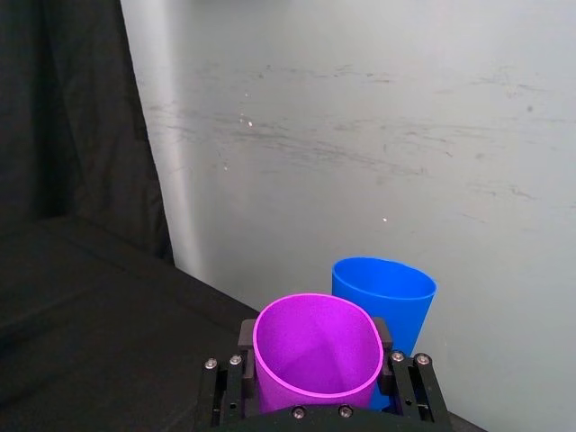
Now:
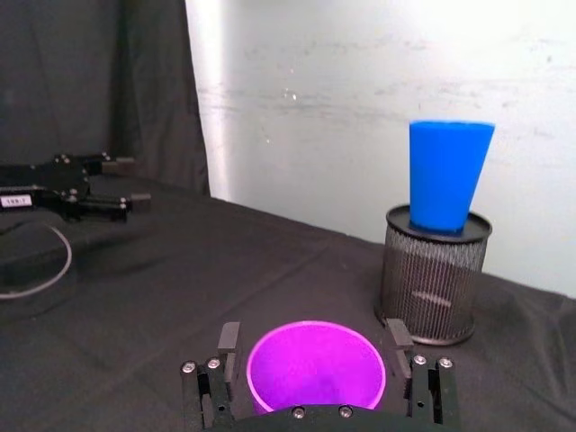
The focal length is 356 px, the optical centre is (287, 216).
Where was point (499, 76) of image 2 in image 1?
[472, 122]
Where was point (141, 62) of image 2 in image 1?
[74, 85]
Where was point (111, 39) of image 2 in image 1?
[30, 63]
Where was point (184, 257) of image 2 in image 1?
[77, 377]
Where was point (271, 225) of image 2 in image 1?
[200, 308]
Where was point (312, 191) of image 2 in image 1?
[273, 226]
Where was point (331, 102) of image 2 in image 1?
[289, 133]
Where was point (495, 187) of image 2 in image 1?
[467, 245]
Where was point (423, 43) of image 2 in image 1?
[387, 77]
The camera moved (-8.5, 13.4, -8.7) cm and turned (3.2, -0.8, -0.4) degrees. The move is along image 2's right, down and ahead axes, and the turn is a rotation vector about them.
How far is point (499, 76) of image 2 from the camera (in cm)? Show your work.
In image 1: (472, 122)
Lens distortion: small
Without the rotation = (472, 122) rotated by (-3.2, 0.8, 0.4) degrees = (476, 144)
Parallax in y = 144 - 76 = 68 px
Pixels from centre = 144 - 216 = -72 px
Depth = (focal length * move down - pixels from centre * move ahead) / parallax = (356 * 13.4 - (-72) * (-8.7)) / 68 = (4770.4 - 626.4) / 68 = 4144 / 68 = 60.9 cm
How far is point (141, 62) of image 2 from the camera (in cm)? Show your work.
In image 1: (74, 85)
Lens distortion: small
Without the rotation = (74, 85) rotated by (-3.2, 0.8, 0.4) degrees = (85, 107)
Parallax in x = 85 - 141 = -56 px
Pixels from centre = 85 - 287 = -202 px
Depth = (focal length * move right - pixels from centre * move ahead) / parallax = (356 * (-8.5) - (-202) * (-8.7)) / (-56) = (-3026 - 1757.4) / (-56) = -4783.4 / (-56) = 85.4 cm
